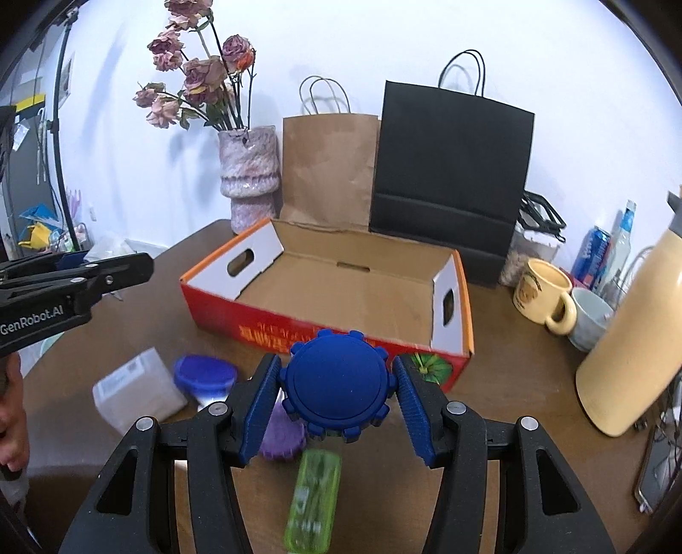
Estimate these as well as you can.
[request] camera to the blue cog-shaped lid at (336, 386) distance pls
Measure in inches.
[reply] 4.0 in
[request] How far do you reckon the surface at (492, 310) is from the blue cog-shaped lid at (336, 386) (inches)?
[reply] 14.2 in
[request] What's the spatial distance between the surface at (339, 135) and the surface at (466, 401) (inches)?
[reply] 18.1 in
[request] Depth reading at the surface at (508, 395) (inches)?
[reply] 9.2 in
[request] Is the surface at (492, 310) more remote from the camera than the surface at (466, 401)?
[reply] yes
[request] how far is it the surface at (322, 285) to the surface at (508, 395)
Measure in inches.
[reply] 11.8 in
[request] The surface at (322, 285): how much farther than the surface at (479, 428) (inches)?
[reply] 13.2 in
